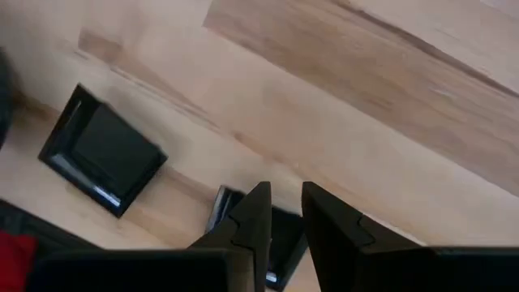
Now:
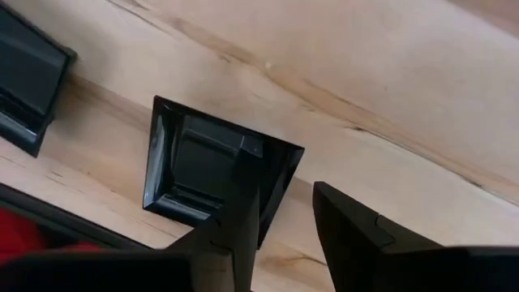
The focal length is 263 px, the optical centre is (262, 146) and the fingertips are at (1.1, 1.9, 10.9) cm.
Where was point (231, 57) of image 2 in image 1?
[271, 158]
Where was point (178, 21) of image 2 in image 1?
[237, 134]
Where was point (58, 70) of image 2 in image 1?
[148, 160]
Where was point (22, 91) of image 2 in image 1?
[116, 171]
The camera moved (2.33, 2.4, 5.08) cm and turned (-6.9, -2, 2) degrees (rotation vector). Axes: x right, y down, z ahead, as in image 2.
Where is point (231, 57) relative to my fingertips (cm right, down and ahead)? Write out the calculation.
Same point in image 1: (271, 158)
Lens distortion: small
Without the rotation = (271, 158) rotated by (6.9, 2, -2) degrees = (280, 126)
Disparity in y = 126 - 57 = 69 px
Pixels from centre = 126 - 146 = -20 px
Depth = (focal length * move down - pixels from centre * move ahead) / disparity = (263 * 2.4 - (-20) * 5.08) / 69 = (631.2 - (-101.6)) / 69 = 732.8 / 69 = 10.6 cm
Right of the camera = (x - centre x) * depth / focal length = (231 - 262) * 10.6 / 263 = -1.2 cm
Down from the camera = (y - centre y) * depth / focal length = (57 - 146) * 10.6 / 263 = -3.6 cm
Offset = (right, down, depth) - fingertips = (-1.2, -3.6, 10.6) - (1.1, 1.9, 10.9) = (-2.3, -5.5, -0.3) cm
Would the fingertips close on that exact spot? no
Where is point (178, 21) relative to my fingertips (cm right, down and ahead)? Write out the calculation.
Same point in image 1: (237, 134)
Lens distortion: small
Without the rotation = (237, 134) rotated by (6.9, 2, -2) degrees = (245, 103)
Disparity in y = 103 - 21 = 82 px
Pixels from centre = 103 - 146 = -43 px
Depth = (focal length * move down - pixels from centre * move ahead) / disparity = (263 * 2.4 - (-43) * 5.08) / 82 = (631.2 - (-218.44)) / 82 = 849.64 / 82 = 10.4 cm
Right of the camera = (x - centre x) * depth / focal length = (178 - 262) * 10.4 / 263 = -3.3 cm
Down from the camera = (y - centre y) * depth / focal length = (21 - 146) * 10.4 / 263 = -4.9 cm
Offset = (right, down, depth) - fingertips = (-3.3, -4.9, 10.4) - (1.1, 1.9, 10.9) = (-4.4, -6.8, -0.5) cm
Would the fingertips close on that exact spot? no
